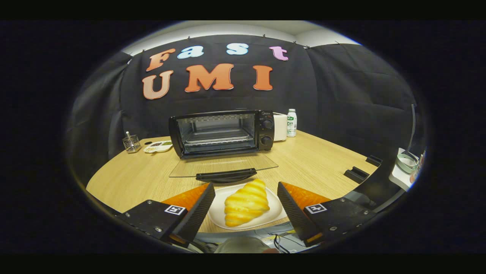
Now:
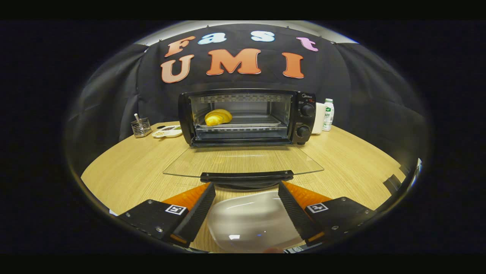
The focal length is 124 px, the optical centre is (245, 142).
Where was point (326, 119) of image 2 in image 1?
[290, 127]
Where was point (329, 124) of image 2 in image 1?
[294, 131]
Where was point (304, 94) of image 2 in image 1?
[263, 112]
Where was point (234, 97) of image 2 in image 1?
[211, 117]
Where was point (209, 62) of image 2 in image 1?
[187, 78]
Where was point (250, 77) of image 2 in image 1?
[224, 93]
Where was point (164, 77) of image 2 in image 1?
[146, 93]
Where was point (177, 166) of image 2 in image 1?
[175, 173]
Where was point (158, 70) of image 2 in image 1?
[140, 85]
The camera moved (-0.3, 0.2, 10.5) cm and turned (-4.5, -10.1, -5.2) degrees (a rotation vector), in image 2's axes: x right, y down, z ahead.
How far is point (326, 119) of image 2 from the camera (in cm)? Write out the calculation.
Match in image 1: (290, 127)
Lens distortion: too large to triangulate
Depth ≈ 44.6 cm
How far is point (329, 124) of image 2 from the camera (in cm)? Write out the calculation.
Match in image 1: (294, 131)
Lens distortion: too large to triangulate
Depth ≈ 45.3 cm
